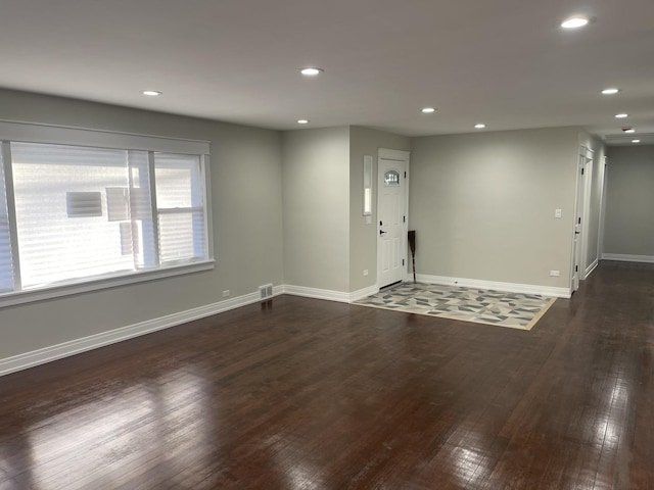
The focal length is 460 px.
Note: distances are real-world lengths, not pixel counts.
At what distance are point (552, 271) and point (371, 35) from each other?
5214 mm

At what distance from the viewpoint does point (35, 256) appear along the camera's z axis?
13.4ft

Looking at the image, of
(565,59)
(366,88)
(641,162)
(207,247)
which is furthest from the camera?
(641,162)

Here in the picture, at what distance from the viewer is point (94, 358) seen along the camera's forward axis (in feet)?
13.9

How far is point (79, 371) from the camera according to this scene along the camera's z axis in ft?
12.9

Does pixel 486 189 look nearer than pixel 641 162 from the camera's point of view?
Yes

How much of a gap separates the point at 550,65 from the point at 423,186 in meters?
4.36

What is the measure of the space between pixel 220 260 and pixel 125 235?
1318 millimetres

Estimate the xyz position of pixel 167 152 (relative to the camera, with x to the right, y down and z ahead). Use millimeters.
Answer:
(-1781, -1030, 5109)

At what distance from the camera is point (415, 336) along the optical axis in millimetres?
4781

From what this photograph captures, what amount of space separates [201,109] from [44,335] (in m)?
2.62

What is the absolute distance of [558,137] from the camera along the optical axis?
6.27 metres

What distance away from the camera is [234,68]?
3.13 meters

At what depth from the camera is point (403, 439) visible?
111 inches

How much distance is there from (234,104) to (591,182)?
618 cm

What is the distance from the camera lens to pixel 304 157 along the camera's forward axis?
254 inches

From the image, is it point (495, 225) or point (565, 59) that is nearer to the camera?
point (565, 59)

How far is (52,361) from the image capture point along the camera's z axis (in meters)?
4.15

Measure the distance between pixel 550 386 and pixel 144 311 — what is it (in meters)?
3.98

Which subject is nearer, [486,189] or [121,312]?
[121,312]

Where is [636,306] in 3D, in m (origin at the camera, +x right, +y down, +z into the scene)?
(3.97, 0.79, 5.89)

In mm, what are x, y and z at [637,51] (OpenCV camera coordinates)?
(1866, -1165, 2762)

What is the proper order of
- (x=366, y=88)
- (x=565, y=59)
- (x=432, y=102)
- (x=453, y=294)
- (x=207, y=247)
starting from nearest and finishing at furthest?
(x=565, y=59), (x=366, y=88), (x=432, y=102), (x=207, y=247), (x=453, y=294)
